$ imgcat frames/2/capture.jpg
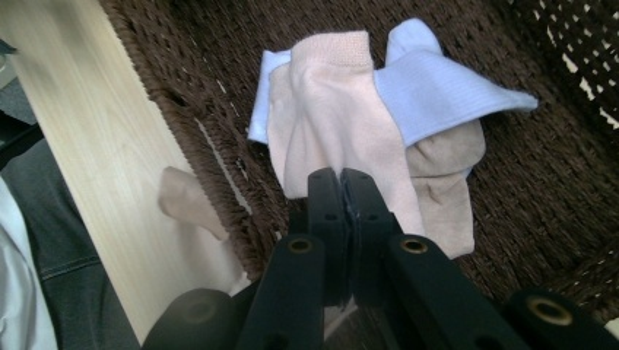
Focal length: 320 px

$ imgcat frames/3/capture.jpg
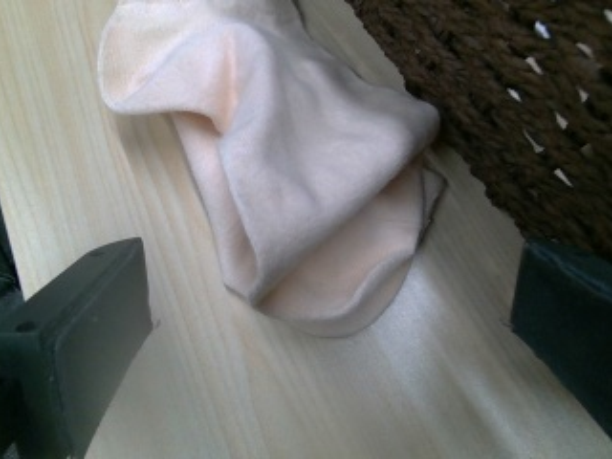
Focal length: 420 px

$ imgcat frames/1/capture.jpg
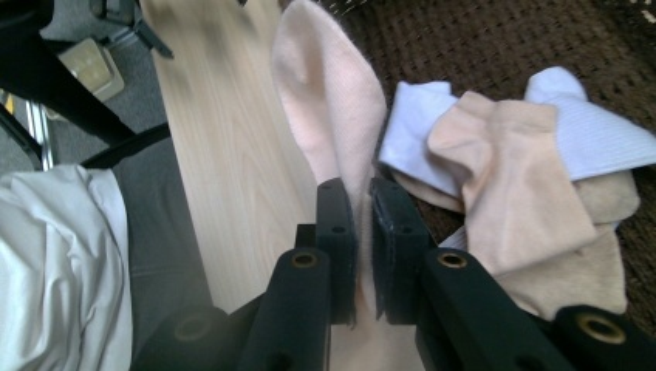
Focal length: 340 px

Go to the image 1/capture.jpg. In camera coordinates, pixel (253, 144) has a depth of 33 cm.
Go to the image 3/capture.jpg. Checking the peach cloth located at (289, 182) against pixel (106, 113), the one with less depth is the peach cloth located at (289, 182).
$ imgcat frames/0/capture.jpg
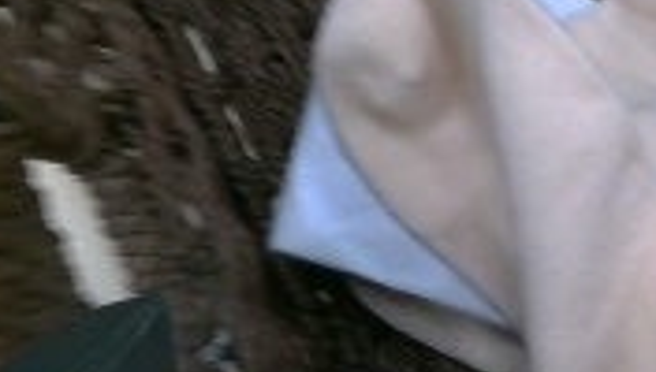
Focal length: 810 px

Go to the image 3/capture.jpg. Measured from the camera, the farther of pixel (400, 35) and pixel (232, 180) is pixel (400, 35).
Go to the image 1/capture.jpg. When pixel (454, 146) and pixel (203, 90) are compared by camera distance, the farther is pixel (203, 90).
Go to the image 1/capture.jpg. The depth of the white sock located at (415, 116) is 27 cm.
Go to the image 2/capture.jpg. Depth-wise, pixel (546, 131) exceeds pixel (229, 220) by 8 cm.
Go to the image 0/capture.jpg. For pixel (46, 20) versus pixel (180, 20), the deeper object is pixel (180, 20).
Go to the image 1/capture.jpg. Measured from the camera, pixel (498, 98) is 28 cm away.
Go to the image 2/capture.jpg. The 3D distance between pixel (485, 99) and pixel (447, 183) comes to 6 cm.
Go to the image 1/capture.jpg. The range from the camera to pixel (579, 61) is 28 cm.
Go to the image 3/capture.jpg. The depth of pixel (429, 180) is 15 cm.
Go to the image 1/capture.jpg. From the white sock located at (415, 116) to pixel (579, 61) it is 14 cm.
